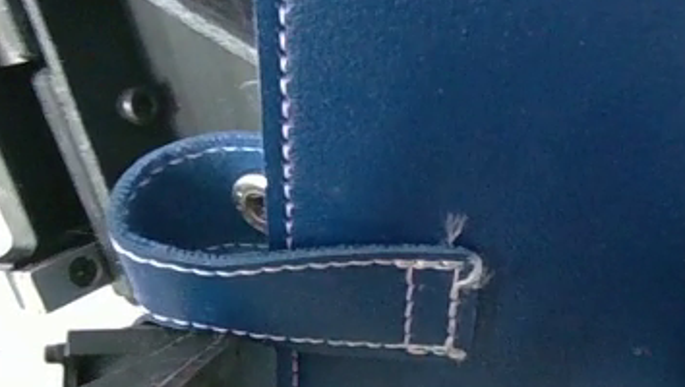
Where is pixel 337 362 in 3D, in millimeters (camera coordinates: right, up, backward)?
(0, -24, -119)

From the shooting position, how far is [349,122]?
0.339 ft

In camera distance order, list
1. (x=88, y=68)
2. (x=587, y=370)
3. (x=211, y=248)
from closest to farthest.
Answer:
1. (x=587, y=370)
2. (x=211, y=248)
3. (x=88, y=68)

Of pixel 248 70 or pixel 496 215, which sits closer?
pixel 496 215

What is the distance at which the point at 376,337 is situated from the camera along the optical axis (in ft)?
0.367

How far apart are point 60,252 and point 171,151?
0.168 ft

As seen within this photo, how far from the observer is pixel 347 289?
0.359 ft

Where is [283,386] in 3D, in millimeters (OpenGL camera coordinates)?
(-8, -28, -123)

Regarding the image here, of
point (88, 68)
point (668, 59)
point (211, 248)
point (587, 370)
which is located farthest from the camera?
point (88, 68)

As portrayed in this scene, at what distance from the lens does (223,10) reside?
0.466 ft

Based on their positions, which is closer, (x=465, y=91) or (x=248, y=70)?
(x=465, y=91)

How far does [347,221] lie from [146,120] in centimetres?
6.6

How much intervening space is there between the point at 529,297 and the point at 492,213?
0.043 feet

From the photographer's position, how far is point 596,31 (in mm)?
93

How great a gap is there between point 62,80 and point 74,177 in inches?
0.74

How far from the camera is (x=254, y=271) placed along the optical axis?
0.363 feet

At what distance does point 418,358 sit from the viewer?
0.115 m

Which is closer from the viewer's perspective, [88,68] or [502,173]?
[502,173]

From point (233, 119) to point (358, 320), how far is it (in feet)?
0.183

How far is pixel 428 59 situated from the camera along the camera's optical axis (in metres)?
0.098

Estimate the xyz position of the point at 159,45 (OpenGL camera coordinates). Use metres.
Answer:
(-0.031, 0.026, -0.159)

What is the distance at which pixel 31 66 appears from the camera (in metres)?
0.166
